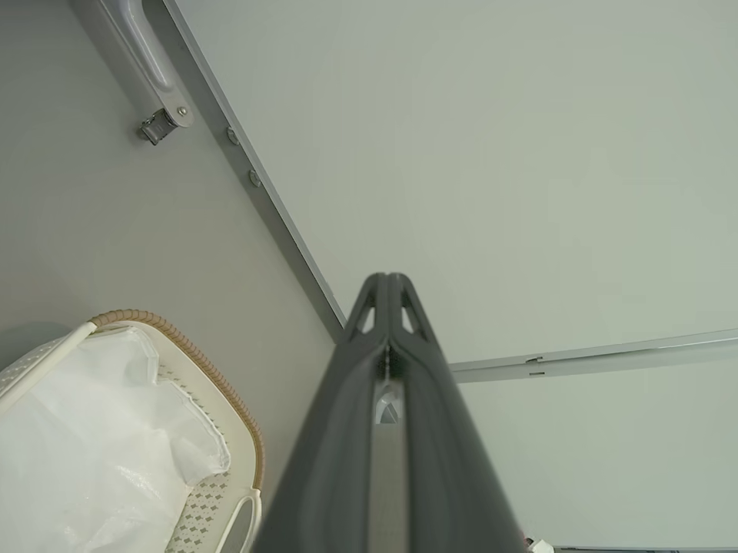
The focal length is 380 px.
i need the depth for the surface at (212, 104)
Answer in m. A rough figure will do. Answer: 0.70 meters
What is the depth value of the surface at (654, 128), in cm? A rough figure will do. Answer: 53 centimeters
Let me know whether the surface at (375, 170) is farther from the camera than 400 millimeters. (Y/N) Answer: Y
